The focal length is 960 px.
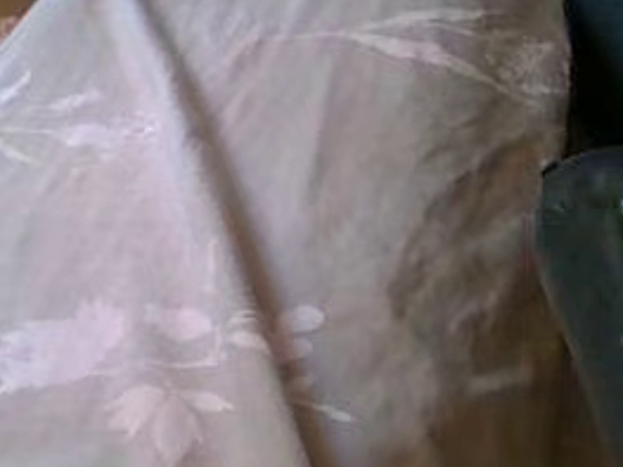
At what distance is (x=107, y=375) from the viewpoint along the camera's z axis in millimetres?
369

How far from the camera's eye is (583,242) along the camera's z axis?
0.093 meters

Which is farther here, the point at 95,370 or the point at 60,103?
the point at 60,103

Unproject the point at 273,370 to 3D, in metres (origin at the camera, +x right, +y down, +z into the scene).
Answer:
(-0.014, 0.050, 0.343)

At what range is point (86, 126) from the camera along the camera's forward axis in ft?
1.740

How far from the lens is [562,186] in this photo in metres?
0.099

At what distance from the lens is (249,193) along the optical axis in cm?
44.8

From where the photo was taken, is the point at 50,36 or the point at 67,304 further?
the point at 50,36

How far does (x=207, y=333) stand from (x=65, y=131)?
0.204 m

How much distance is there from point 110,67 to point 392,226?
0.239m

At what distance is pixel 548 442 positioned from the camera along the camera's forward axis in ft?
1.298

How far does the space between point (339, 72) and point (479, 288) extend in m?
0.169

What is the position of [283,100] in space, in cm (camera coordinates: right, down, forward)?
(-1.6, -6.8, 51.1)

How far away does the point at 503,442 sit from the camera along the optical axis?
36.2 centimetres

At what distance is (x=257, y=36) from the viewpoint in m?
0.573

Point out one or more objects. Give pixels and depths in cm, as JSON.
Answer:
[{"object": "pillow", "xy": [226, 368], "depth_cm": 35.7}]

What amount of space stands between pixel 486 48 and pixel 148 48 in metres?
0.194

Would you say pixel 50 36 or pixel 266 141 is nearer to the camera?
pixel 266 141
